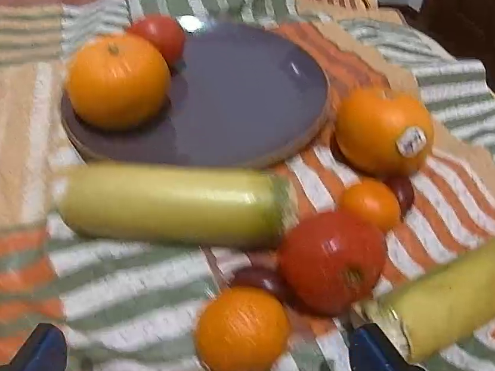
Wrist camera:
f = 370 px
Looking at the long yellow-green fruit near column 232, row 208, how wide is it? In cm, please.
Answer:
The width of the long yellow-green fruit near column 232, row 208 is 3.7 cm.
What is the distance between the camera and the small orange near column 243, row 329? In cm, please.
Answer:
In camera coordinates, the small orange near column 243, row 329 has a depth of 12.6 cm.
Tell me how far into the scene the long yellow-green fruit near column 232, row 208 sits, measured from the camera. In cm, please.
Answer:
The distance from the camera to the long yellow-green fruit near column 232, row 208 is 16.6 cm.
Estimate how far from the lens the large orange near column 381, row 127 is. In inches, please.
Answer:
From the lens, the large orange near column 381, row 127 is about 7.2 in away.
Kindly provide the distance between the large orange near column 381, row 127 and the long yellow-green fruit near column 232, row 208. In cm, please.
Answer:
The 3D distance between the large orange near column 381, row 127 and the long yellow-green fruit near column 232, row 208 comes to 9.8 cm.
